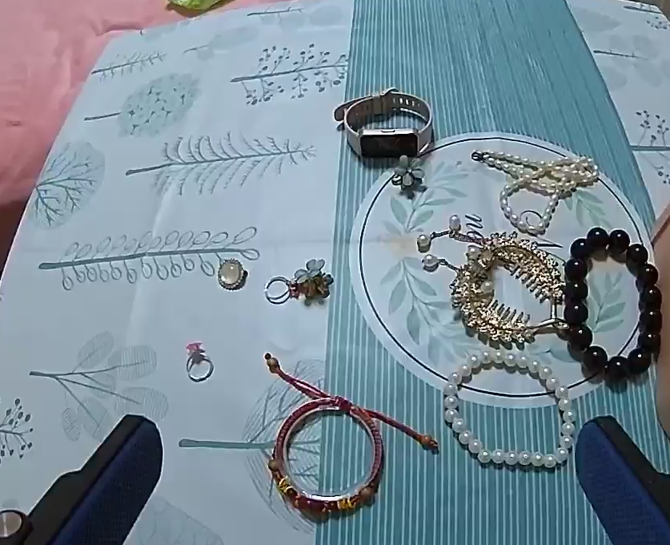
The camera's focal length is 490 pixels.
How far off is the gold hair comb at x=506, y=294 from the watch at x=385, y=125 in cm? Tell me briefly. Close to 16.4 cm.
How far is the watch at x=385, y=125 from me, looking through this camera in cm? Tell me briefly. I'd estimate 36.7 cm.
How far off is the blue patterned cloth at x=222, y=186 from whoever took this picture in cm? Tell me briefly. Somewhere near 35.9 cm.
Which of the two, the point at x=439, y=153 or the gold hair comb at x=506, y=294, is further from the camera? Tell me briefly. My answer is the point at x=439, y=153.
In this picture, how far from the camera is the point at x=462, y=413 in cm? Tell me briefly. That's 25.7 cm.
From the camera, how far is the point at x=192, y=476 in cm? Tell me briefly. Roughly 25.9 cm from the viewpoint.
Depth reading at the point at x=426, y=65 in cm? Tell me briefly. Looks like 39.8 cm.
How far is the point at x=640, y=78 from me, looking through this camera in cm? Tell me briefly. About 36.6 cm from the camera.
